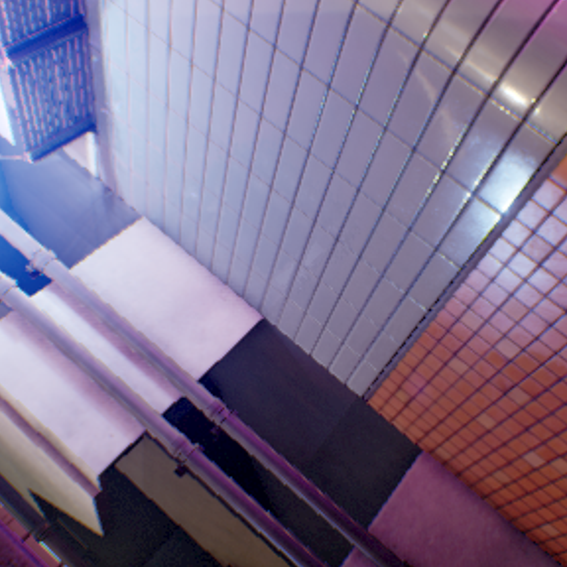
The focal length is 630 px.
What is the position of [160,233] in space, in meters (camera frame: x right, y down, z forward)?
(-1.56, -0.63, 8.31)

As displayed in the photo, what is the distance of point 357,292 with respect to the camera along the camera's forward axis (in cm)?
631

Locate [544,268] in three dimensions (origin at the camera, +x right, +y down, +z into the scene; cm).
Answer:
(196, -10, 459)

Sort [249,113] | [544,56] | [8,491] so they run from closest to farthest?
[544,56] → [249,113] → [8,491]

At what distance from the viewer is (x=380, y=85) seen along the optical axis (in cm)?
459

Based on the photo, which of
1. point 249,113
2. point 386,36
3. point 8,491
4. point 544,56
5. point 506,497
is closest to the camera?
point 544,56

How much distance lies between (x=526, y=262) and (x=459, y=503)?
3.63 m

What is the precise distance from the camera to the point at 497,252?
4.80 metres

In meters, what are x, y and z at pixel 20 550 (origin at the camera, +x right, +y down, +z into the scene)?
(-0.36, 0.37, 0.89)

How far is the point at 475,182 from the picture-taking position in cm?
453

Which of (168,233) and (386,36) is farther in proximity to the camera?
(168,233)

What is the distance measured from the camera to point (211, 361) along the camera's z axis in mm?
7483

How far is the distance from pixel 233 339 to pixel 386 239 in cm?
284

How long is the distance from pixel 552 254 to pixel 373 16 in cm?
209

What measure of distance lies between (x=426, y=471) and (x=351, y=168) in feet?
12.7

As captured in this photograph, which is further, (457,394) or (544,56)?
(457,394)

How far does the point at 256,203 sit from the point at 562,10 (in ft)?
11.3

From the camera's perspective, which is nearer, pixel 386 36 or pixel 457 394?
pixel 386 36

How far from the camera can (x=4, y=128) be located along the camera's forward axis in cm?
716

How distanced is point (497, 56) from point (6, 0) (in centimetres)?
428

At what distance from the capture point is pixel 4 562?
0.88m

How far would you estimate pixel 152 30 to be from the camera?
5.94 metres

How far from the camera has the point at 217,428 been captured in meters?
6.76
